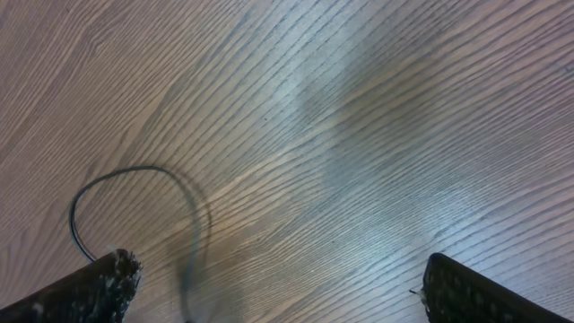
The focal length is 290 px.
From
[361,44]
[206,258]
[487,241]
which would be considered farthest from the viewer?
[206,258]

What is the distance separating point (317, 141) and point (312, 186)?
4.9 centimetres

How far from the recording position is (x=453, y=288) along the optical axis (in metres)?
0.081

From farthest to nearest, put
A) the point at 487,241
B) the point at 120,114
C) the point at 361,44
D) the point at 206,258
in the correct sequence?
the point at 206,258
the point at 120,114
the point at 487,241
the point at 361,44

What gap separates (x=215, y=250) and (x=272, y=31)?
0.853 feet

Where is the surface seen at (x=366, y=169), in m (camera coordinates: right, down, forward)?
(0.082, 0.009, 0.290)

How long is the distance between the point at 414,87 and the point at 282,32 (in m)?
0.129

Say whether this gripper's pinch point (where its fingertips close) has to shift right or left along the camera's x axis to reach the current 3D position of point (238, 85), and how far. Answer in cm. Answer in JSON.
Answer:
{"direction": "left", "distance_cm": 4.6}

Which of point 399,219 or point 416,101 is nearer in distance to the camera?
point 416,101

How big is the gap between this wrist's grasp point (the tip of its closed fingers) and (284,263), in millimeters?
266

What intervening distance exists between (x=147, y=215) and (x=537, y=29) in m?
0.433

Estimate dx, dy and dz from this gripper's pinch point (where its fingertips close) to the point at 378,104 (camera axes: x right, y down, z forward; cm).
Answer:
(8.7, -8.6, 17.4)

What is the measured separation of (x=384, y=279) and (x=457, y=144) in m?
0.168

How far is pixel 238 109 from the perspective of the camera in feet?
0.975

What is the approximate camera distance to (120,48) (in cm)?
30.2

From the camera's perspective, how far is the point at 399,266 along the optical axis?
12.48 inches

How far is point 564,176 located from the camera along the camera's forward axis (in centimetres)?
25.6

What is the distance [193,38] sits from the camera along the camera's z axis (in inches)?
11.17

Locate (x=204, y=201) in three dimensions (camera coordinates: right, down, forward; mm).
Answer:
(-93, 48, 341)

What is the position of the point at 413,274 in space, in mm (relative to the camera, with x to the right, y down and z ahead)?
(142, 126, 317)

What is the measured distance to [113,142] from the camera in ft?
1.119

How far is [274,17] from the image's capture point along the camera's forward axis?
0.263 meters

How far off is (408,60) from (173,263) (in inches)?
14.27

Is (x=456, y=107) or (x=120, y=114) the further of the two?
(x=120, y=114)

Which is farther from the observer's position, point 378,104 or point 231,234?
point 231,234

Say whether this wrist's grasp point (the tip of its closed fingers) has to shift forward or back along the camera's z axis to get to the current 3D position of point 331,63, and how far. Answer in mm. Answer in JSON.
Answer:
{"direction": "forward", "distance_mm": 171}

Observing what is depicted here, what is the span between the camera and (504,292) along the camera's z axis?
6.9 centimetres
